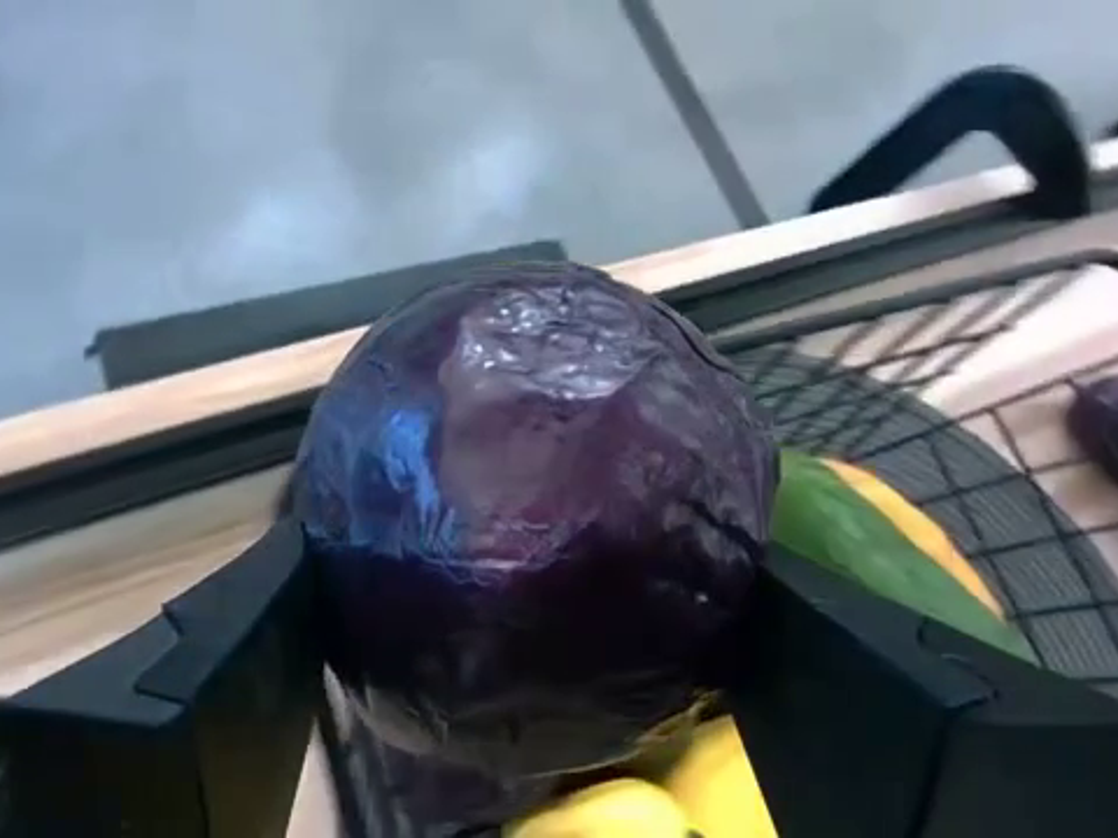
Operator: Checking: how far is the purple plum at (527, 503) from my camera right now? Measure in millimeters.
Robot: approximately 78 mm
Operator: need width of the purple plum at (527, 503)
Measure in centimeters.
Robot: approximately 6 cm
